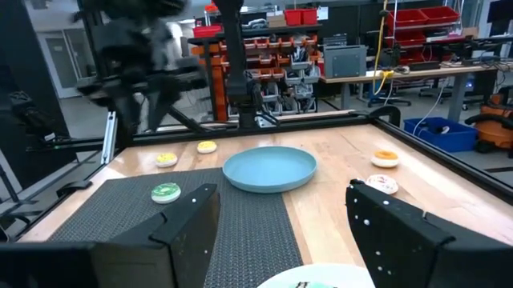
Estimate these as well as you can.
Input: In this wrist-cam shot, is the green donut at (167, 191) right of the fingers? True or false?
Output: False
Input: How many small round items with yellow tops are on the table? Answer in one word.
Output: Two
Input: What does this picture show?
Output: A robot gripper's view of a wooden table with plates, a dark mat and small round colorful items, in a workshop with another robot arm and shelves behind.
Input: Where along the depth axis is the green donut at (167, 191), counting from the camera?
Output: Approximately 44.5 cm
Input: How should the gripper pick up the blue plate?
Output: Grip it gently by the rim and keep it level.
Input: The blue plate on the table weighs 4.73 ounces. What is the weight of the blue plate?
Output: 4.73 ounces
